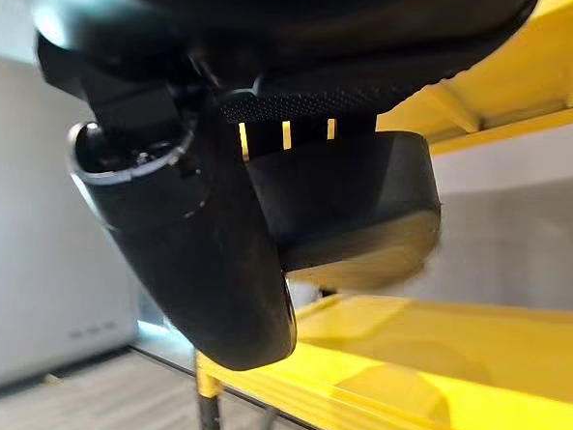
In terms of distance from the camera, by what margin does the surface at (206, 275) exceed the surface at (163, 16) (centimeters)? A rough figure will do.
I'd say 3 cm.
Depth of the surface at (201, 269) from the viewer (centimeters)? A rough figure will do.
It's 8 cm away.
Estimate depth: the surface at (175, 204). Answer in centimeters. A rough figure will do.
About 6 cm from the camera.
